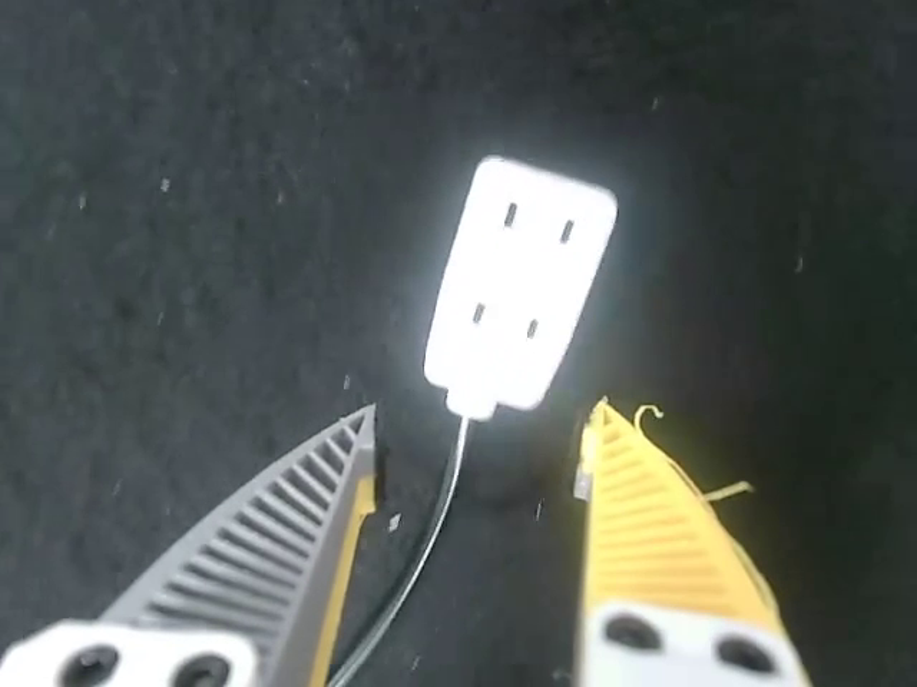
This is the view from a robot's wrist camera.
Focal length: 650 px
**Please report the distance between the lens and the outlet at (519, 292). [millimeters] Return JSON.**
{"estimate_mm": 150}

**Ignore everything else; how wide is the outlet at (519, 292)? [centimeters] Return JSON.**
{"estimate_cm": 3.3}

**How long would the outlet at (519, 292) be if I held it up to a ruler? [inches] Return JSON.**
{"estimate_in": 2.5}

